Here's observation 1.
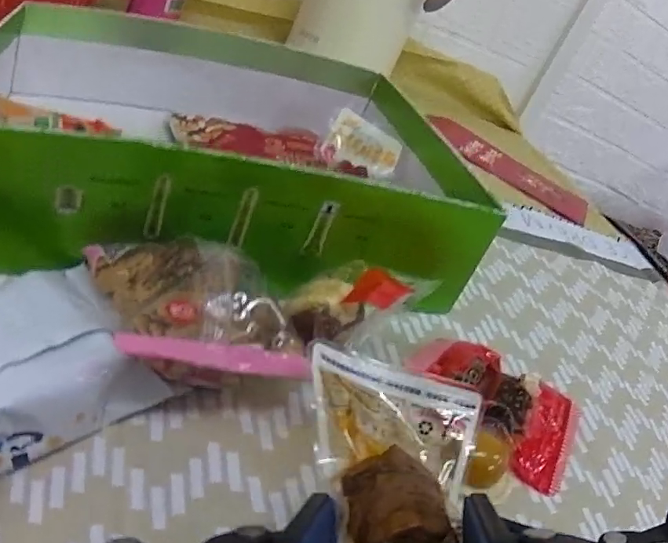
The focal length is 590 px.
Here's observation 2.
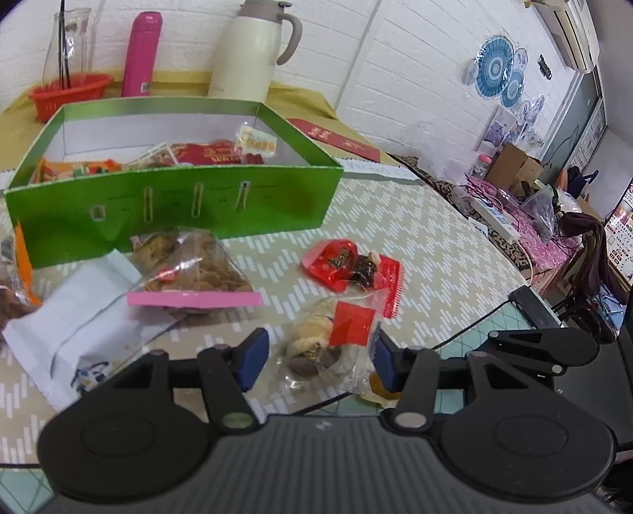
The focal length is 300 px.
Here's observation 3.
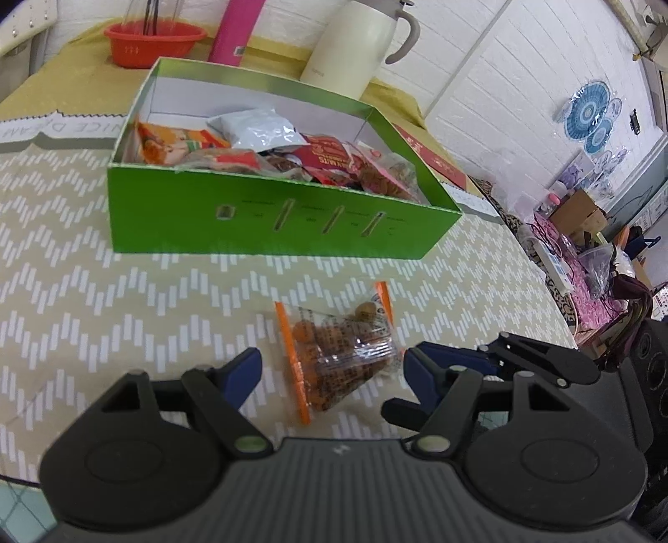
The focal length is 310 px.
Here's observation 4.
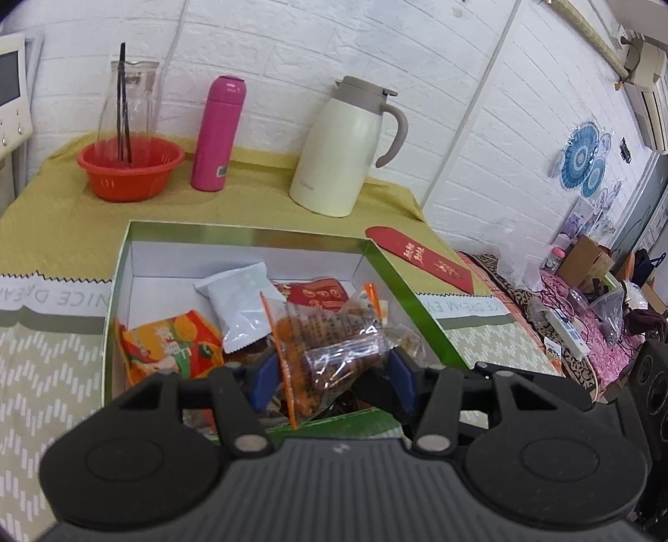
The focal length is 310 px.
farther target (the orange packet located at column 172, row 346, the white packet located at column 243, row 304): the white packet
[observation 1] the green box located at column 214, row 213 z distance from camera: 24.4 cm
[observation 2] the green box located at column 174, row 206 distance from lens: 18.8 cm
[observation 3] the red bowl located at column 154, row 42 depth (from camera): 28.7 cm
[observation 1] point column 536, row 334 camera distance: 34.2 cm
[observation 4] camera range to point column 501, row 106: 67.6 cm
